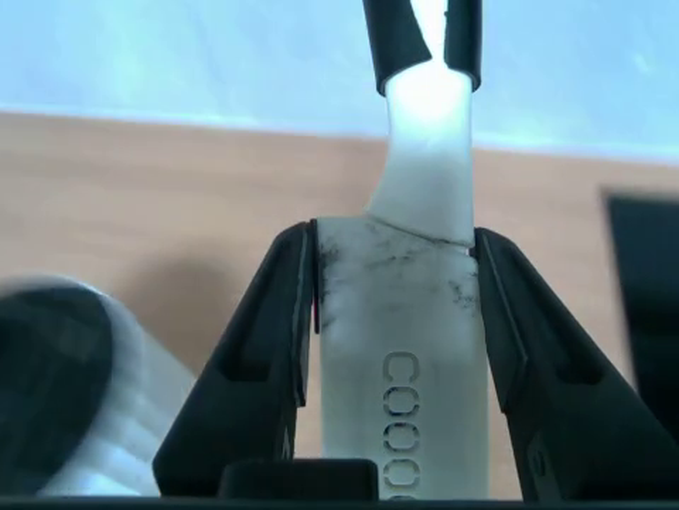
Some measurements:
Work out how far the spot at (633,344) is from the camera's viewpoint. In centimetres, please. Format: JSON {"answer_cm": 40.6}
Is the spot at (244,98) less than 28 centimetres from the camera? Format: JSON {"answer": false}
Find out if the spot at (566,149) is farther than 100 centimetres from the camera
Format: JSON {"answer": false}
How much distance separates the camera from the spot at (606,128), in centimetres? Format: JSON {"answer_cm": 51.6}
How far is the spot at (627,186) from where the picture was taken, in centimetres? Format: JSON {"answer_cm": 53.1}
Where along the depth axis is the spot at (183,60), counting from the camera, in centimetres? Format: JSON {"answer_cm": 60.4}
